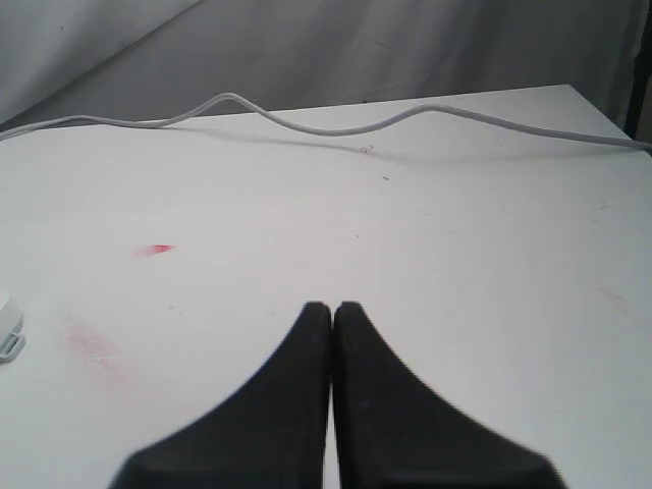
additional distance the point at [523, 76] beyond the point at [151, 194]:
41 centimeters
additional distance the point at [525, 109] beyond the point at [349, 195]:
12 centimeters
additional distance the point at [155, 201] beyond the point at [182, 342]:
16 centimeters
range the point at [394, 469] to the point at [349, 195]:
44 centimeters
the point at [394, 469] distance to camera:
5 centimeters
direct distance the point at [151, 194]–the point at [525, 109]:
44 centimeters
